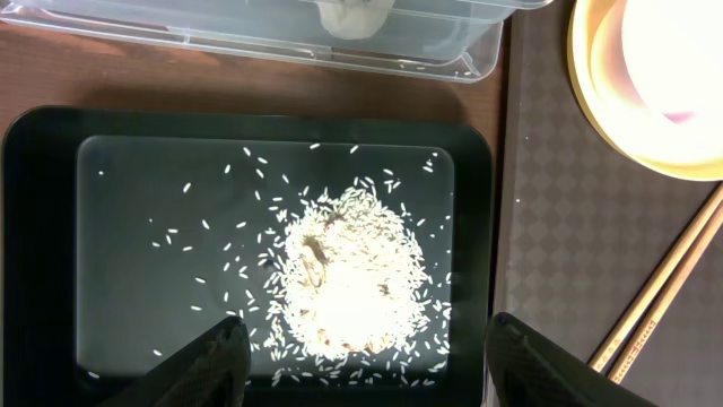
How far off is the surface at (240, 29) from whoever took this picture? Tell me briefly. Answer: The surface at (240, 29) sits 9.0 in from the camera.
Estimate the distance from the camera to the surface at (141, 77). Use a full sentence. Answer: Looking through the camera, the surface at (141, 77) is about 9.3 in away.
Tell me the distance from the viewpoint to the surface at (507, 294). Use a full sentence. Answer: The z-distance from the camera to the surface at (507, 294) is 10.0 in.
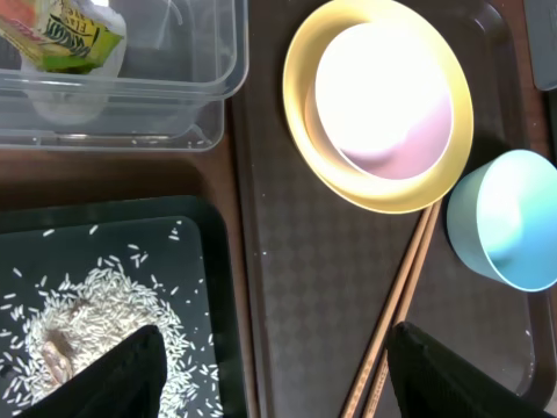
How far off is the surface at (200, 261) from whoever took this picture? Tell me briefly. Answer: The surface at (200, 261) sits 10.5 in from the camera.
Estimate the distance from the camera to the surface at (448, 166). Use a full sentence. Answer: Looking through the camera, the surface at (448, 166) is about 13.1 in away.
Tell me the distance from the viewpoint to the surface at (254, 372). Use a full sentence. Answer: The z-distance from the camera to the surface at (254, 372) is 10.7 in.
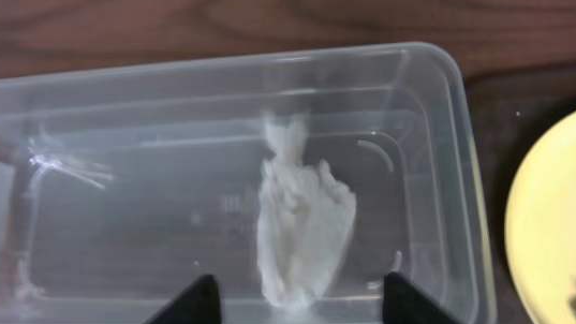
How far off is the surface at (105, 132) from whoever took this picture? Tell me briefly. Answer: The surface at (105, 132) sits 11.0 in from the camera.
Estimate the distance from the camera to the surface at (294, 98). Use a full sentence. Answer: Looking through the camera, the surface at (294, 98) is about 10.5 in away.
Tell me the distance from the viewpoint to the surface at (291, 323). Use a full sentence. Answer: The z-distance from the camera to the surface at (291, 323) is 9.0 in.
